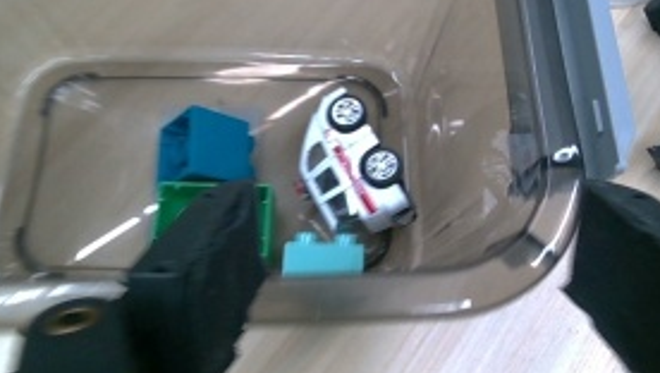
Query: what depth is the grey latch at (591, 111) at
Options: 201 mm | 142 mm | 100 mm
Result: 142 mm
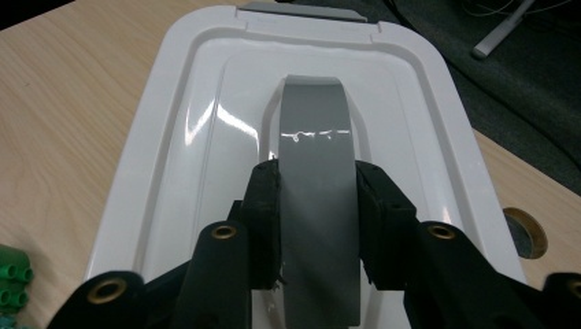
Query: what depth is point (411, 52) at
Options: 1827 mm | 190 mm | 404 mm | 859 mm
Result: 190 mm
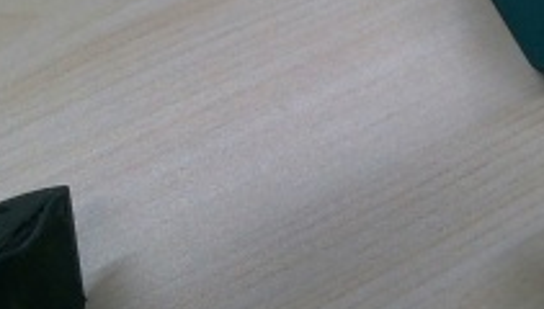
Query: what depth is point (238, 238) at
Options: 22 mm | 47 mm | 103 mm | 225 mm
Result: 103 mm
